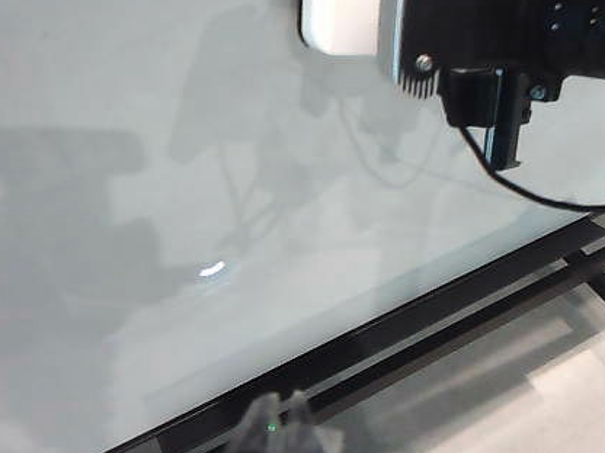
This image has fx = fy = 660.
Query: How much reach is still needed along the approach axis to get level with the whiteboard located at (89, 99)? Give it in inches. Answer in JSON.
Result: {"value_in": 10.6}
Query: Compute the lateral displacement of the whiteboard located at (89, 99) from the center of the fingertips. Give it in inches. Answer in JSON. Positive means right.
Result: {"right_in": -5.3}
